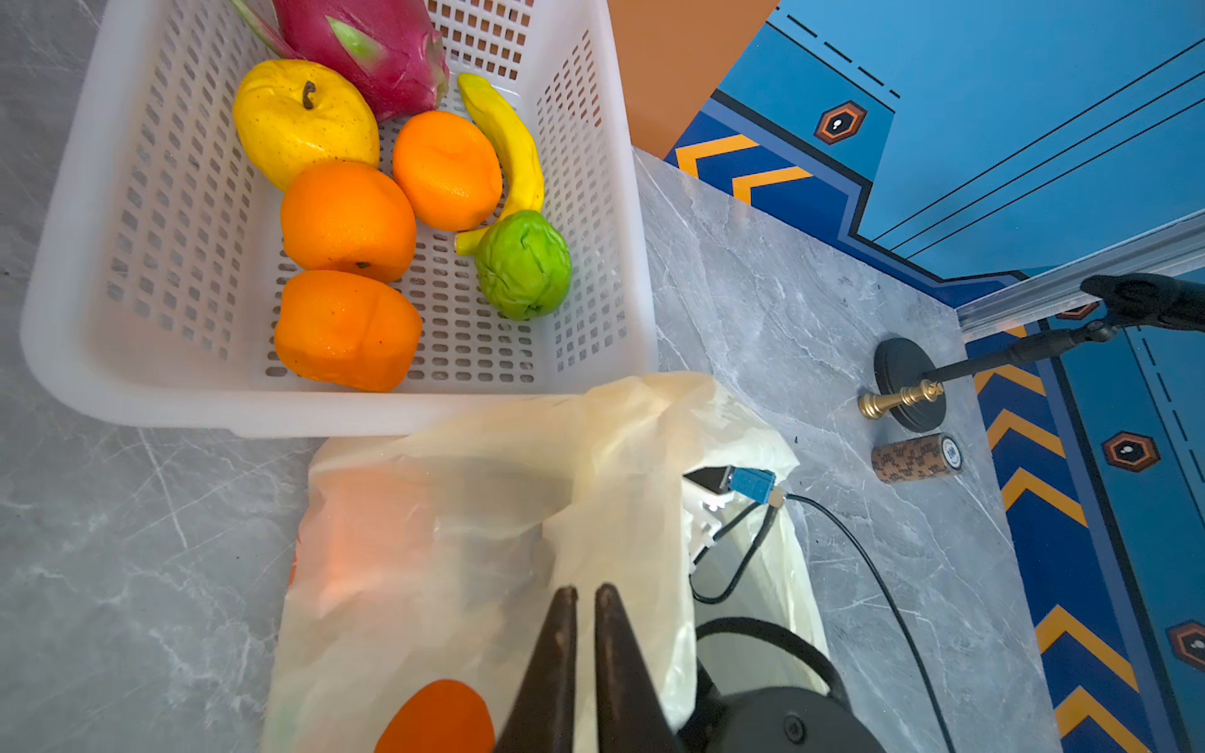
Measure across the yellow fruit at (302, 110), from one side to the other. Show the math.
Actual size ≈ 6.4 cm
Edge pixels: (288, 59), (317, 164)
Apparent size = √((317 - 288)² + (164 - 59)²) = 109 px
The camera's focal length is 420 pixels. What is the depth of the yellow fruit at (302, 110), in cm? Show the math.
Distance = focal length · actual size / apparent size = 420 · 6.4 / 109 = 24.7 cm
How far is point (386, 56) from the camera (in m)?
0.275
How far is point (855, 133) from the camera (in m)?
0.451
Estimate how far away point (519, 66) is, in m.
0.379
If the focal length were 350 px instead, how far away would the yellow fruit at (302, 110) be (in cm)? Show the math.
Distance = focal length · actual size / apparent size = 350 · 6.4 / 109 = 20.6 cm
